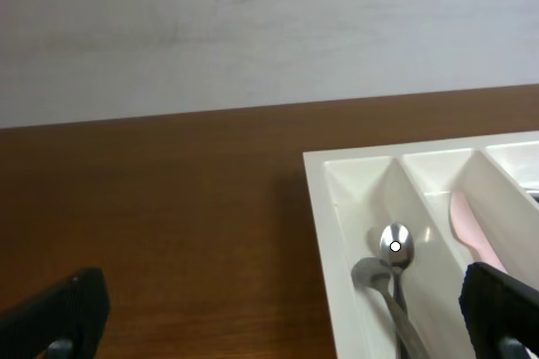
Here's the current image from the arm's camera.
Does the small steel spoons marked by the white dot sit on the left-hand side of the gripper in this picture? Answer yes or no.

no

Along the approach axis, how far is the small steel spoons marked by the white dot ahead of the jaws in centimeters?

about 17.1 centimeters

